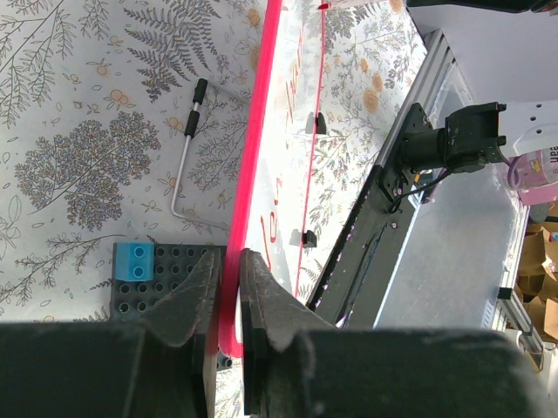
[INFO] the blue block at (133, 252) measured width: 3 centimetres.
